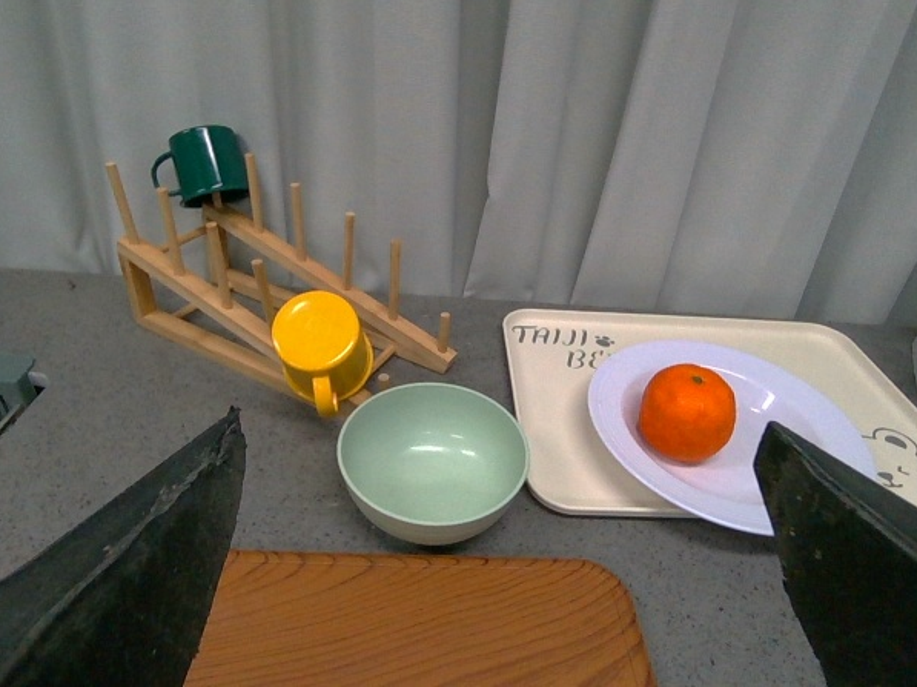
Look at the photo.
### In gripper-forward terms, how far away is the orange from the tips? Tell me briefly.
Around 294 mm forward.

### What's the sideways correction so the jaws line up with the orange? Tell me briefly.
Estimate: 183 mm right.

